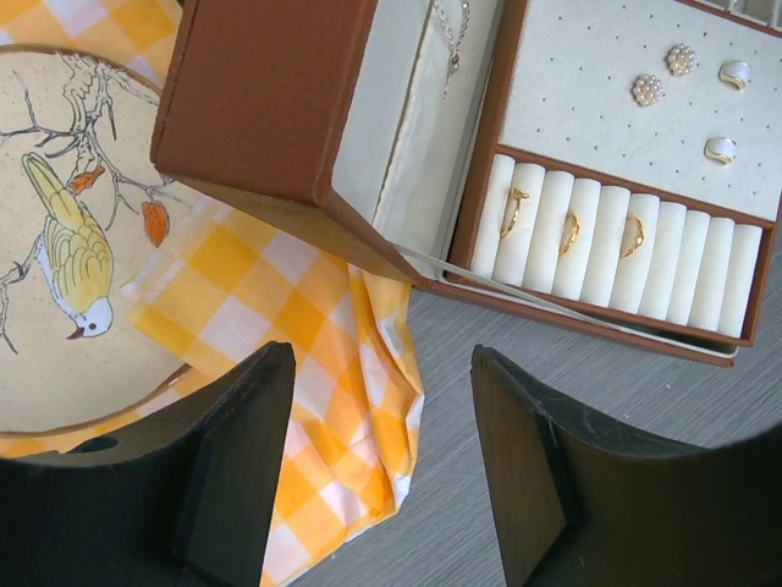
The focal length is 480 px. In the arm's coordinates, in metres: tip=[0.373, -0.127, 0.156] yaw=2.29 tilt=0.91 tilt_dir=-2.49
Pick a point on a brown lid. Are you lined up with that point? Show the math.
Brown lid: pixel (264, 72)
Where the gripper would land if lowered vertically: (366, 337)
Gap right in the picture ~ -0.022 m
Gap up in the picture ~ 0.047 m
Picture right, in the arm's axes = (cos(yaw), sin(yaw)) = (cos(2.29), sin(2.29)) = (-0.659, 0.752)
Picture up, in the arm's axes = (-sin(yaw), cos(yaw)) = (-0.752, -0.659)
Move = gap right * picture right + gap up * picture up = -0.022 * (-0.659, 0.752) + 0.047 * (-0.752, -0.659) = (-0.021, -0.048) m
Goal = tip + move = (0.373, -0.127) + (-0.021, -0.048) = (0.352, -0.175) m
Length of the move = sqrt((-0.021)**2 + (-0.048)**2) = 0.052 m
Lined up (within 0.02 m)? 0.052 >= 0.02, so no
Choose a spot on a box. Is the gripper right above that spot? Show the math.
Box: pixel (291, 119)
Where the gripper would land if lowered vertically: (366, 337)
Gap right in the picture ~ -0.019 m
Gap up in the picture ~ 0.041 m
Picture right, in the arm's axes = (cos(yaw), sin(yaw)) = (cos(2.29), sin(2.29)) = (-0.659, 0.752)
Picture up, in the arm's axes = (-sin(yaw), cos(yaw)) = (-0.752, -0.659)
Move = gap right * picture right + gap up * picture up = -0.019 * (-0.659, 0.752) + 0.041 * (-0.752, -0.659) = (-0.018, -0.041) m
Goal = tip + move = (0.373, -0.127) + (-0.018, -0.041) = (0.355, -0.168) m
Length of the move = sqrt((-0.018)**2 + (-0.041)**2) = 0.045 m
Lined up (within 0.02 m)? 0.045 >= 0.02, so no
